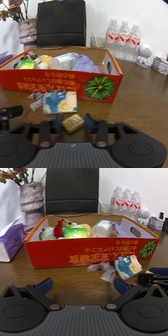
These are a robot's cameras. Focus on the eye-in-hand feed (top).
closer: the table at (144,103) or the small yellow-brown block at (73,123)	the small yellow-brown block
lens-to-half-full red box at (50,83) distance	8 inches
